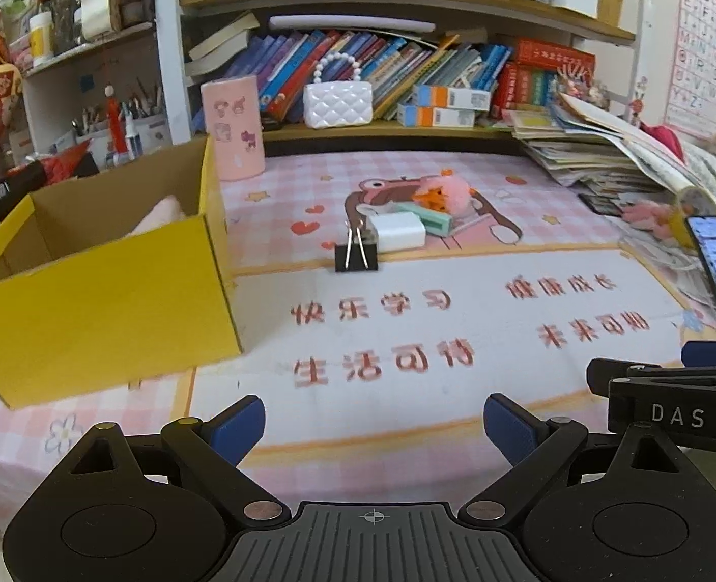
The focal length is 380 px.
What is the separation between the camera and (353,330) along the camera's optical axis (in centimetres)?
29.7

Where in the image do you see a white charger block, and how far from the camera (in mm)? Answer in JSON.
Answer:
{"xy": [400, 231], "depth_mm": 373}

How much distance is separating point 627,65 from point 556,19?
425 millimetres

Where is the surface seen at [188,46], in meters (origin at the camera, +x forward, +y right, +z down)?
(0.547, -0.319, -0.454)

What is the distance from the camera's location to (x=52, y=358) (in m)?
0.21

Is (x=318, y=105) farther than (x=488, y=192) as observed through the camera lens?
Yes

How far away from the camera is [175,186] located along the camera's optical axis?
0.36 m

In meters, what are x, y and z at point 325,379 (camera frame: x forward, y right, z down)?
(0.259, -0.023, 0.061)

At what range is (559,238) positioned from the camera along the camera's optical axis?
41.9cm

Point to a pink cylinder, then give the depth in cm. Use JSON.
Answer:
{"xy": [234, 127], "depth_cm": 51.0}

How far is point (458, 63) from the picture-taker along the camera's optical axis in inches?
25.41

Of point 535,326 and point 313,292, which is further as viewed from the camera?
point 313,292

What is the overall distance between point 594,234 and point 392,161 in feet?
1.13

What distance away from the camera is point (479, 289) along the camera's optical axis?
0.34 meters

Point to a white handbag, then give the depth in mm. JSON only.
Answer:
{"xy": [339, 102], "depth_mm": 623}

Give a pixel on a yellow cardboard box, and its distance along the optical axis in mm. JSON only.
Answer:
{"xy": [99, 303], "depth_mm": 205}

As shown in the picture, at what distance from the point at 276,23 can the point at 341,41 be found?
13.1 centimetres

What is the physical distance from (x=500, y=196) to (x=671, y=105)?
1.07 m

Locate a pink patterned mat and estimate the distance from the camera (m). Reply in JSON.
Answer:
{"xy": [425, 323], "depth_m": 0.302}

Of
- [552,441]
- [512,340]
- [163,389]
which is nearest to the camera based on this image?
[552,441]

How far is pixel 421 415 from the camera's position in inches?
9.24

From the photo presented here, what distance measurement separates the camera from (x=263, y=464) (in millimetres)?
207

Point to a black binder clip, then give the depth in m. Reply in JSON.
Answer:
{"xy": [356, 257], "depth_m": 0.357}
